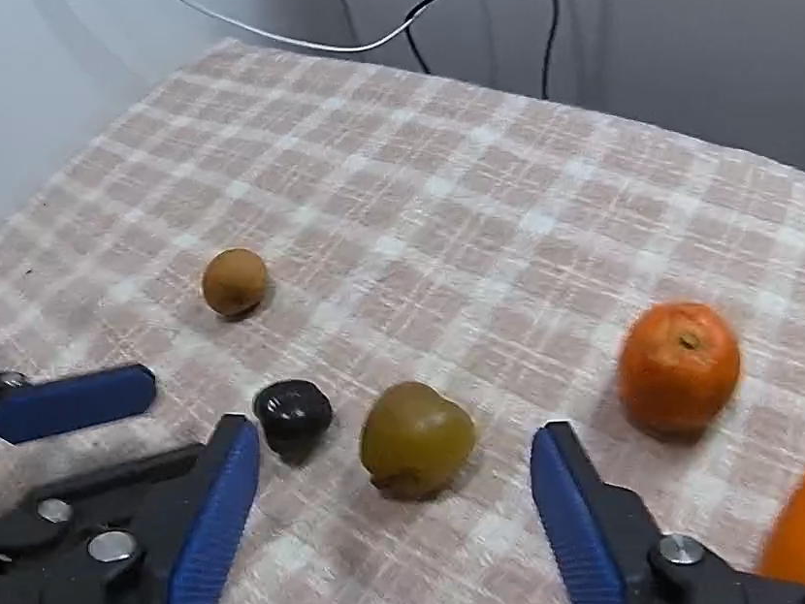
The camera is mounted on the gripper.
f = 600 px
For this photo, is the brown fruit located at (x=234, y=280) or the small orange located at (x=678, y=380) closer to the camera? the small orange
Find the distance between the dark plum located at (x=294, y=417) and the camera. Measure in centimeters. 18.2 centimeters
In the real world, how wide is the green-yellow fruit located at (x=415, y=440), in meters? 0.032 meters
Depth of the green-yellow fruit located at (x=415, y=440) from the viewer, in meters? 0.160 meters
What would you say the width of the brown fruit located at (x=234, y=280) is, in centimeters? 2.9 centimeters
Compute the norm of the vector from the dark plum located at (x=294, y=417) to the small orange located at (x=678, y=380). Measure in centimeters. 11.5 centimeters
